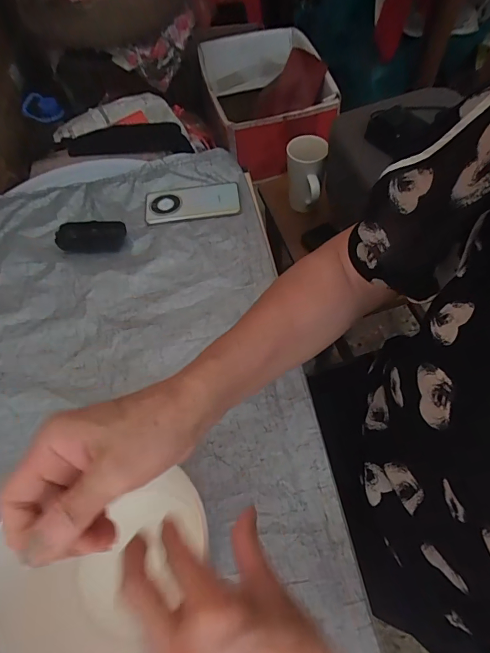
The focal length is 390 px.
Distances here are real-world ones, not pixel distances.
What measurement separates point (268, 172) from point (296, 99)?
0.361m

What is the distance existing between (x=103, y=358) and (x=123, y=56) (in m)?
0.969

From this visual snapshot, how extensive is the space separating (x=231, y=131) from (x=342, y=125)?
0.486 meters

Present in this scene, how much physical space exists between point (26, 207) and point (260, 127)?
30.00 inches

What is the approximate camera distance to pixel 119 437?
0.229 m

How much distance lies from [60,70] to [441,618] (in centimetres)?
140.5

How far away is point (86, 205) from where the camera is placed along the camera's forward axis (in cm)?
67.8

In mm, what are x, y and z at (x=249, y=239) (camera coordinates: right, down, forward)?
(7, -139, 627)

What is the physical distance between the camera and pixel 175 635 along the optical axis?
202 mm

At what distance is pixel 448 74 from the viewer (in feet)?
4.975

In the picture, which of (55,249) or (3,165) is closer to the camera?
(55,249)

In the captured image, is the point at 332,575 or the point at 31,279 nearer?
the point at 332,575

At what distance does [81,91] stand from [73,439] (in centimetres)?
126.6

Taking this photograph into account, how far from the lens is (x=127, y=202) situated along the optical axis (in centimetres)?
69.1

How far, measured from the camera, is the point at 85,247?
0.639m

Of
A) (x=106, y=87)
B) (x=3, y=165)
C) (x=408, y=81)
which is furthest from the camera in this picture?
(x=408, y=81)

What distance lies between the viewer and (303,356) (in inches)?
13.98

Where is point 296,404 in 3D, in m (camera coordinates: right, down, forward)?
(0.063, 0.095, 0.479)

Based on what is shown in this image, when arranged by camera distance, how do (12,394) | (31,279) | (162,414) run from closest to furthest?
(162,414)
(12,394)
(31,279)

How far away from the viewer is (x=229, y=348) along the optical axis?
28.6 cm

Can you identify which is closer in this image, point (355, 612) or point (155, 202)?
point (355, 612)

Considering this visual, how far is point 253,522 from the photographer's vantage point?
0.281 m

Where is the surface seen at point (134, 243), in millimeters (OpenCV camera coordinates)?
(-179, -133, 633)
